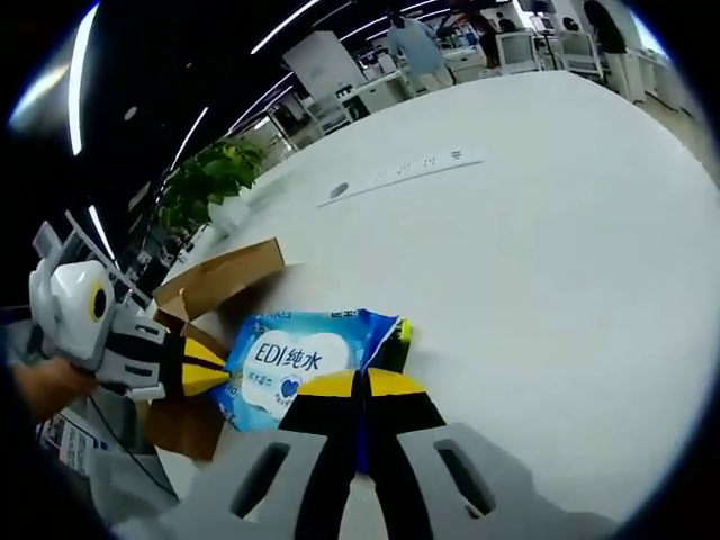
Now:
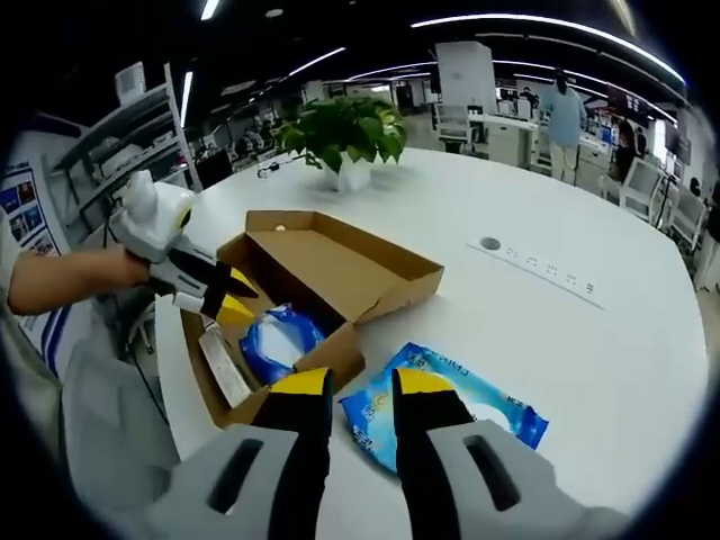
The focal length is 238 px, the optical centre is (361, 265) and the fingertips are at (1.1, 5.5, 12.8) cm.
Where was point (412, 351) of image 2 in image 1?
[252, 324]
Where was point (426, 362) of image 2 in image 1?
[265, 327]
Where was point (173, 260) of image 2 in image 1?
[113, 348]
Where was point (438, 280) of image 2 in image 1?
[276, 254]
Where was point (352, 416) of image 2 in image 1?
[219, 400]
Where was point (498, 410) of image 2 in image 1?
[328, 332]
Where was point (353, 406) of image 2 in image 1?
[221, 391]
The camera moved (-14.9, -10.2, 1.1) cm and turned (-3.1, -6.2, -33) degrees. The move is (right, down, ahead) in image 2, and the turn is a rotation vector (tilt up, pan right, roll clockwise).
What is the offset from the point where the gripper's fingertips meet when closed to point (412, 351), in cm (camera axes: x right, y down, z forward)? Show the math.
Match in image 1: (252, 324)
Lens distortion: too large to triangulate
Depth by eye ≈ 22.6 cm
Right of the camera ≈ 5.2 cm
Down from the camera ≈ 8.7 cm
Offset = (right, down, depth) − fingertips = (5.2, 8.7, 22.6) − (1.1, 5.5, 12.8) = (4.1, 3.2, 9.8) cm
Between the fingers? no
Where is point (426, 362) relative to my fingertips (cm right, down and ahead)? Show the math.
Match in image 1: (265, 327)
Lens distortion: too large to triangulate
Depth by eye ≈ 21.5 cm
Right of the camera ≈ 6.5 cm
Down from the camera ≈ 9.6 cm
Offset = (right, down, depth) − fingertips = (6.5, 9.6, 21.5) − (1.1, 5.5, 12.8) = (5.4, 4.1, 8.7) cm
Between the fingers? no
